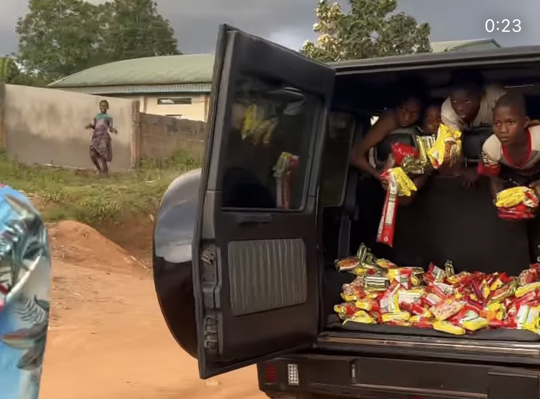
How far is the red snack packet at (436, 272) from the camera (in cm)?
478.9
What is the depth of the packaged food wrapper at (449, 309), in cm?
425.4
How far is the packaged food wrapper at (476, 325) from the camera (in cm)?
404.7
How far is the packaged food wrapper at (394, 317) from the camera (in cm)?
434.0
